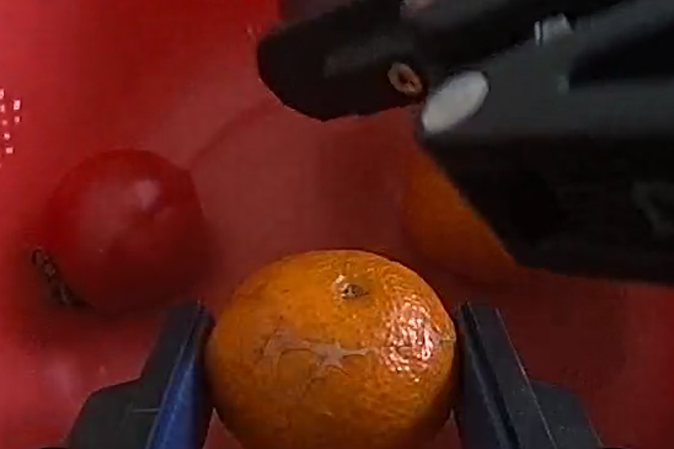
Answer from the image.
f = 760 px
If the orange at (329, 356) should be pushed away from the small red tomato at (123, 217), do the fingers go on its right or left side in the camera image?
left
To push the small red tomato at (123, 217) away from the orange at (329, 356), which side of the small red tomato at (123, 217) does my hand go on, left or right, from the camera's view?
right
